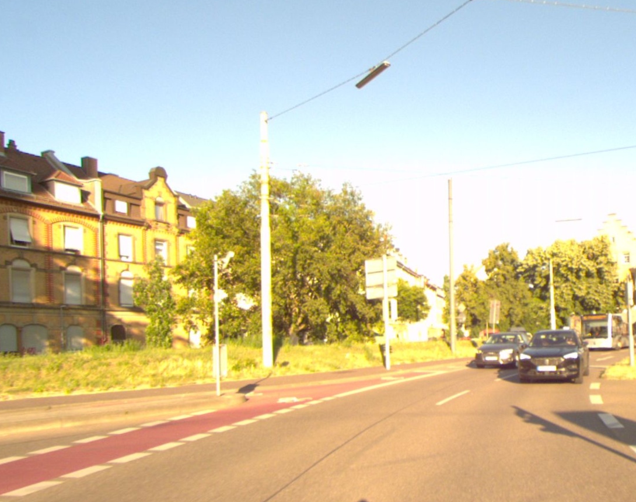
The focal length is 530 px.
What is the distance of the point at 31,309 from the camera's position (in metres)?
39.7

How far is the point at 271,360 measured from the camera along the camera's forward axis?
20.8 meters

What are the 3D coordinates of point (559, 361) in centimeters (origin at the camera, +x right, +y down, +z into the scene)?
(728, 324, 1457)

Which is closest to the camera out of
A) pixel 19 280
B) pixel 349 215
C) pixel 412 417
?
pixel 412 417

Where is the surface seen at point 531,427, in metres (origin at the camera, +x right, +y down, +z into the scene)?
(3.64, 2.97, 8.22)

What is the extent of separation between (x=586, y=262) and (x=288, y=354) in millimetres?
57969

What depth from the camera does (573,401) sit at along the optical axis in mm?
10831

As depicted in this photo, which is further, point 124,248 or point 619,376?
point 124,248

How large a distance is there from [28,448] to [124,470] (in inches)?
106

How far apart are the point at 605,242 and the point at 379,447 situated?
73838mm

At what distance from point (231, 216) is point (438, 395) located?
21806mm

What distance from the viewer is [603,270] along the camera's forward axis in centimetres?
6729

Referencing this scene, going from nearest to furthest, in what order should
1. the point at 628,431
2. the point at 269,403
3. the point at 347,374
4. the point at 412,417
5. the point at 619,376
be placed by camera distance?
the point at 628,431
the point at 412,417
the point at 269,403
the point at 619,376
the point at 347,374

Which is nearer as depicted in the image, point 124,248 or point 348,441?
point 348,441

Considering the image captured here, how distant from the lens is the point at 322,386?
16940 millimetres

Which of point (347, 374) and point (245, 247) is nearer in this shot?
point (347, 374)

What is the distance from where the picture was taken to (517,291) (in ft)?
239

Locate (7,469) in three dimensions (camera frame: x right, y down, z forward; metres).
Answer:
(-3.90, 2.93, 7.93)

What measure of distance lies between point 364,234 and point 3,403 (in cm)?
2324

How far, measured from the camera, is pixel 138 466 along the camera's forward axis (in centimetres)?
748

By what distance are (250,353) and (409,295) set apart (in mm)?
32299

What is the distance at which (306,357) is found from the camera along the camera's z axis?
23.1 meters

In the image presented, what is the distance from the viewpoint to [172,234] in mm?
48577
